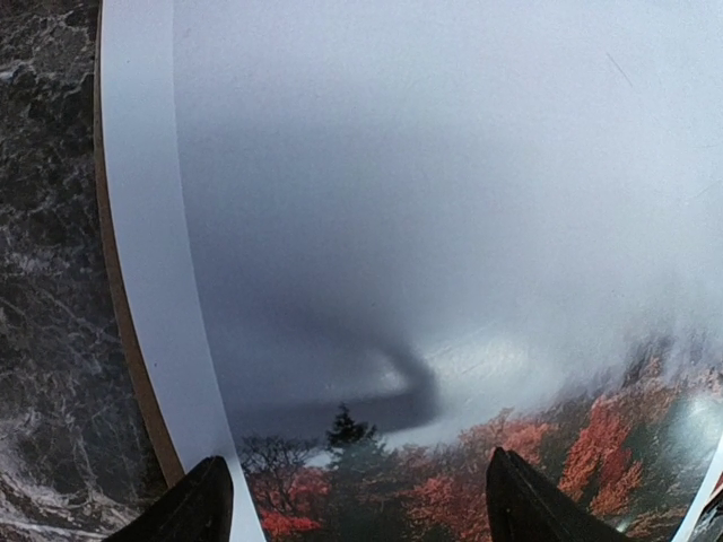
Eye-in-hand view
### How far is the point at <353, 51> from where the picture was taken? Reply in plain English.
Close to 81 millimetres.

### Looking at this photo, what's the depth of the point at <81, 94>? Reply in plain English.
Roughly 69 millimetres from the viewpoint.

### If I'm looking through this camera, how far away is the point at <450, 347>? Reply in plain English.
The point at <450, 347> sits about 103 millimetres away.

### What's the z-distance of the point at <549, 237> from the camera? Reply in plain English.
104 millimetres or so.

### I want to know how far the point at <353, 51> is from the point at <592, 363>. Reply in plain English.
roughly 125 millimetres

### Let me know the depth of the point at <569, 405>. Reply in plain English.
119 millimetres.

